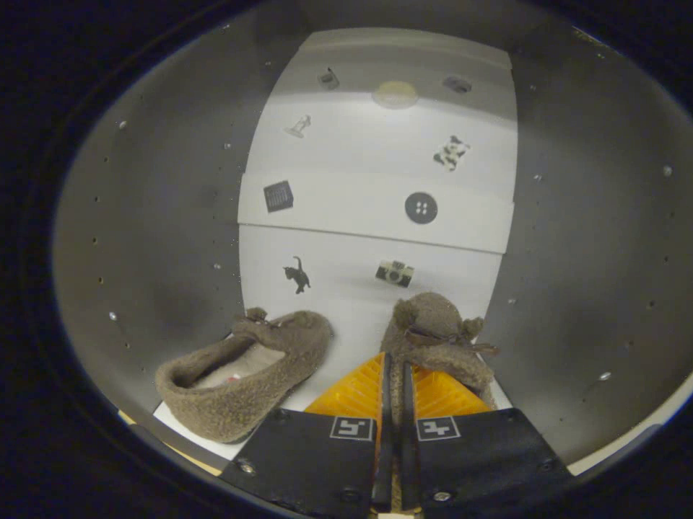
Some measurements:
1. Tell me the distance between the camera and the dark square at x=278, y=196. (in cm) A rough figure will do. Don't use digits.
Twenty-seven centimetres.
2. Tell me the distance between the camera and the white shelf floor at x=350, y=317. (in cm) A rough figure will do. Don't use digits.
Twenty-nine centimetres.
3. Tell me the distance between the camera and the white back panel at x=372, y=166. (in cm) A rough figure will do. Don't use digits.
Twenty-five centimetres.
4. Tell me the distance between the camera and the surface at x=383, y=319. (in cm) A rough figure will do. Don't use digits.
Twenty-eight centimetres.
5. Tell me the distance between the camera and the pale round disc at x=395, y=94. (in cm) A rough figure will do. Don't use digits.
Twenty-two centimetres.
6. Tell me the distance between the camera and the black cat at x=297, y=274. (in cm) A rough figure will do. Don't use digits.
Twenty-nine centimetres.
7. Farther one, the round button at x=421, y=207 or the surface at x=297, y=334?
The round button at x=421, y=207.
